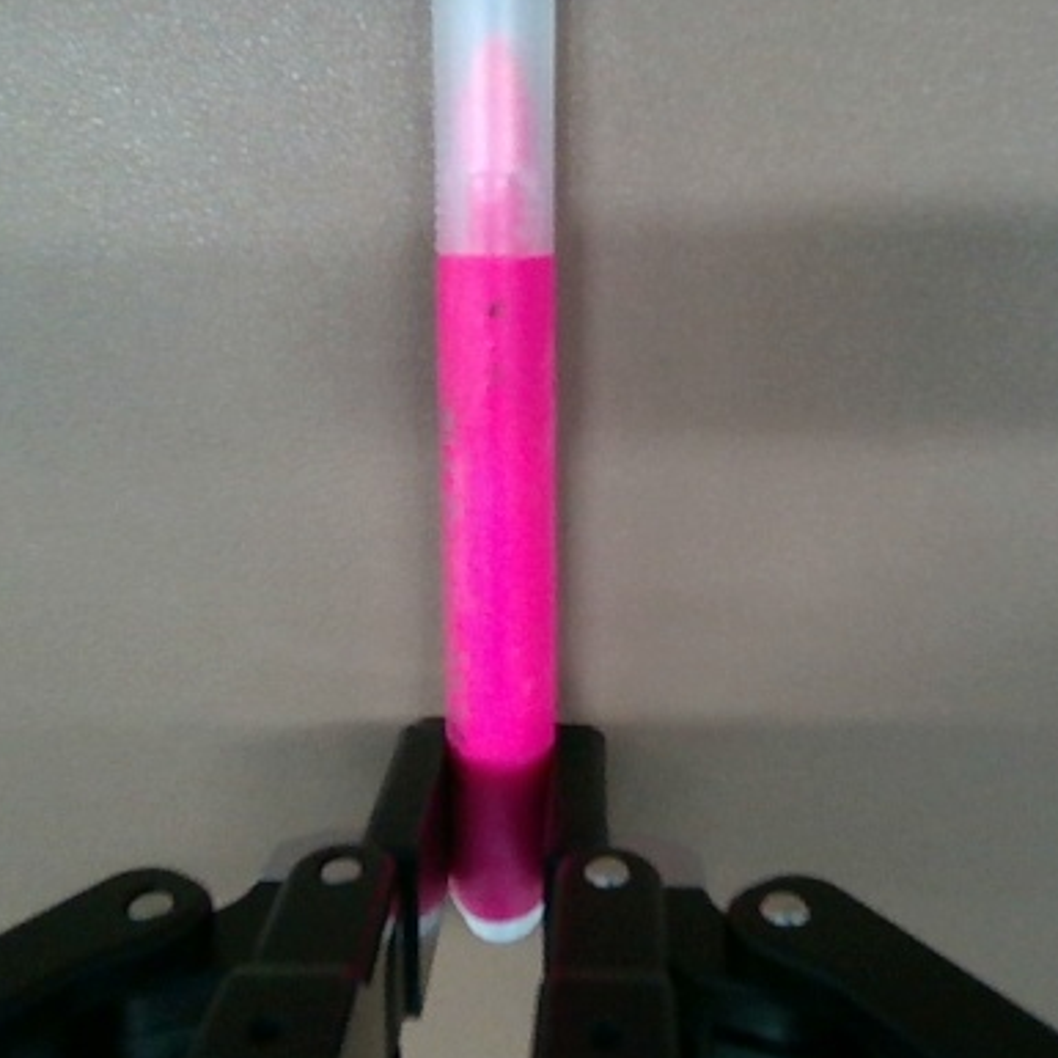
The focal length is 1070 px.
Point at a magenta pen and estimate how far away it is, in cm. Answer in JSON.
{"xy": [490, 1], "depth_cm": 12.6}
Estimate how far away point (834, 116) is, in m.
0.14
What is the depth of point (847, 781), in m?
0.16
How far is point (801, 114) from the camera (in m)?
0.14
